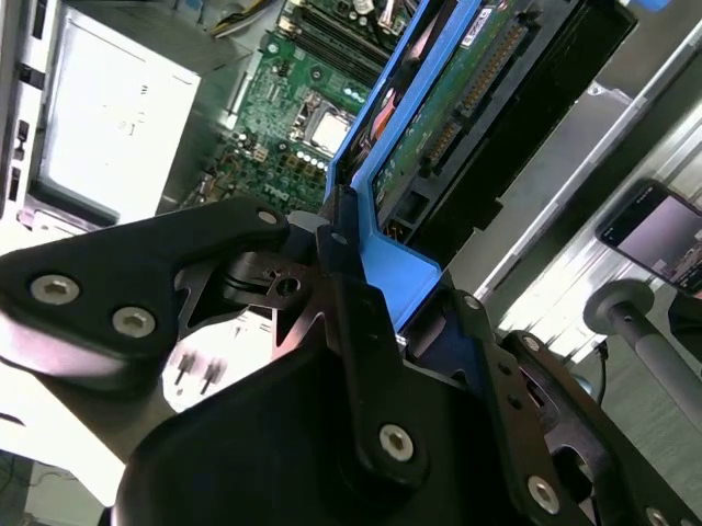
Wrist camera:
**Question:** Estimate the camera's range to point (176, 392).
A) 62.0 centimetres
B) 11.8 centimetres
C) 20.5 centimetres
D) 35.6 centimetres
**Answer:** A

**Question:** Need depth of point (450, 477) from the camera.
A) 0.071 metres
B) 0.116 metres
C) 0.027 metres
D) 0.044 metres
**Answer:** A

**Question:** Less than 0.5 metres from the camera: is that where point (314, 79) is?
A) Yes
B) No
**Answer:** A

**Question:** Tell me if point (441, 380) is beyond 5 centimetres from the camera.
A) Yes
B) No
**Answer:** A

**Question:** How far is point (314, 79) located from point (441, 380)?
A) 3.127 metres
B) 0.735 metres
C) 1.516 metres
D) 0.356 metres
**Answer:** D

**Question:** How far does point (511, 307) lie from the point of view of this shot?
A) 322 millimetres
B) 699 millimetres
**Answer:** A

